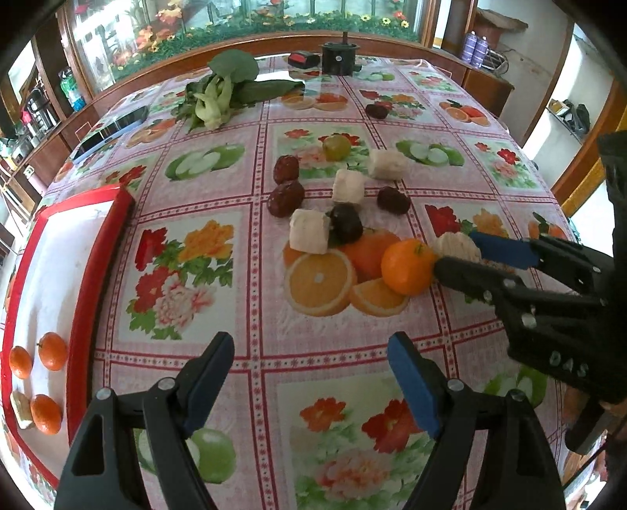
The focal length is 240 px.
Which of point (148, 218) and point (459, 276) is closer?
point (459, 276)

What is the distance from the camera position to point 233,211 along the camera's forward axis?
0.176m

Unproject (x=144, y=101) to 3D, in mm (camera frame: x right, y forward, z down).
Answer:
(-345, 316, -352)

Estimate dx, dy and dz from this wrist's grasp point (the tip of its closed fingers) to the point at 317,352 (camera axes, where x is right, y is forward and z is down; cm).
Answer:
(0.5, 0.2, 1.2)

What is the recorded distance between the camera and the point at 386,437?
0.109 meters

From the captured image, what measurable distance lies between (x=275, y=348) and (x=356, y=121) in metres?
0.252

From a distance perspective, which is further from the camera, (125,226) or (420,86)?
(420,86)

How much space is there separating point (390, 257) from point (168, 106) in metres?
0.427

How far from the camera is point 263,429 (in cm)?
11.2

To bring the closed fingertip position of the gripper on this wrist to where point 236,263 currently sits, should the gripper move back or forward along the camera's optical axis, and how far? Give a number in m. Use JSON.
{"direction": "forward", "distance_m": 0.026}

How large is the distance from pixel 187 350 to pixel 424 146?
0.292 metres

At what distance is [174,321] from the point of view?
0.454 ft

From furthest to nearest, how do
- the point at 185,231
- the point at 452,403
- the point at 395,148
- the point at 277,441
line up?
the point at 395,148 > the point at 185,231 > the point at 277,441 > the point at 452,403

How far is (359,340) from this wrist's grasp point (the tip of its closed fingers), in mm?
31

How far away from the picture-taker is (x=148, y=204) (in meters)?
0.184

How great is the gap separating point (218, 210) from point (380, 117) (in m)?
0.217

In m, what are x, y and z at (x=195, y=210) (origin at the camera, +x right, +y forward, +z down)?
(-0.094, 0.178, -0.049)

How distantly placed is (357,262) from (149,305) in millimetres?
149

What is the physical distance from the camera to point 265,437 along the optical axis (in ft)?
0.360

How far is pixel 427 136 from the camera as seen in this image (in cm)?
22.9

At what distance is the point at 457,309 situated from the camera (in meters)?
0.142

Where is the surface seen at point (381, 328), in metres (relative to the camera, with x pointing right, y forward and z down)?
(0.043, 0.139, 0.035)

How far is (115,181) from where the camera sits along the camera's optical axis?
206 mm

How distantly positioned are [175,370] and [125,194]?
0.522ft

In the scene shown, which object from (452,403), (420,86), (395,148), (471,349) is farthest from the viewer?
(420,86)

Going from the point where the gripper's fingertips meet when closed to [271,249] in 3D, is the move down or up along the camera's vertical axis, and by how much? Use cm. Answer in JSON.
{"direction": "up", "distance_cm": 4.9}
